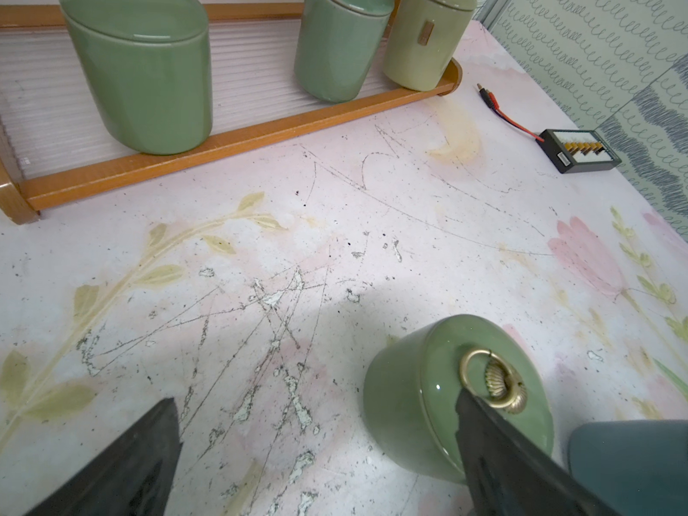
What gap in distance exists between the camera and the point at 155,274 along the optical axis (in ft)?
0.606

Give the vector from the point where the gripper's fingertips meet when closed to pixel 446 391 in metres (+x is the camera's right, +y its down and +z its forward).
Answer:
(0.054, 0.009, 0.042)

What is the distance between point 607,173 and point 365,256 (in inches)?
19.60

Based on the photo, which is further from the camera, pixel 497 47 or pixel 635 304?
pixel 497 47

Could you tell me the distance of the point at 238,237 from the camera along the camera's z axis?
0.719ft

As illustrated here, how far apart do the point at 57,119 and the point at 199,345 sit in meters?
0.201

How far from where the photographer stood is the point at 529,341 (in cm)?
28.2

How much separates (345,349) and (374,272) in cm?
6.9

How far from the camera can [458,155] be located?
379 mm

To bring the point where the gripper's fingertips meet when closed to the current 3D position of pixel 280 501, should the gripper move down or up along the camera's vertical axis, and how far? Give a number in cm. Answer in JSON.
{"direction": "down", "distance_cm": 7.8}

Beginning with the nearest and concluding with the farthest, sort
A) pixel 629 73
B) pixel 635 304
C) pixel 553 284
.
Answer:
pixel 553 284
pixel 635 304
pixel 629 73

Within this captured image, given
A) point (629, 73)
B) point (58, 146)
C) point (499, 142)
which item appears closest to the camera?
point (58, 146)

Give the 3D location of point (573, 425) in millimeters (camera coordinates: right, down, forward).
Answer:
(187, 129, 258)

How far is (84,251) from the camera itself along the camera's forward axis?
0.573 ft

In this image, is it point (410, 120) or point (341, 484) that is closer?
point (341, 484)

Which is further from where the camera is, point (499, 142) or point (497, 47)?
point (497, 47)

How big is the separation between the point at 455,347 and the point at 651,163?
26.42 inches

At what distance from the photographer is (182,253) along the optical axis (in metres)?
0.198

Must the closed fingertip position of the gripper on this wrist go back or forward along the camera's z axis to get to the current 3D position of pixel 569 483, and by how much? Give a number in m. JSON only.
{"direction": "back", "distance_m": 0.028}

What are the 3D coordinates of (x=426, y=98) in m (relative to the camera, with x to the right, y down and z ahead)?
(0.115, -0.213, 0.417)

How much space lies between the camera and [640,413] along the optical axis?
29.1 centimetres

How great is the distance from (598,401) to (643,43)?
59.3cm

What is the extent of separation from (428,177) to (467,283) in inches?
4.81

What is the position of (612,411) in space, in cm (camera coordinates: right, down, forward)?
(23.5, 12.7, 28.0)

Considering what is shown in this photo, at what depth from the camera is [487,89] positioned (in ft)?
1.600

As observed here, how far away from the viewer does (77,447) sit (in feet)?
0.450

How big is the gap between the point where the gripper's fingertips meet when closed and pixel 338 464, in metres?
0.109
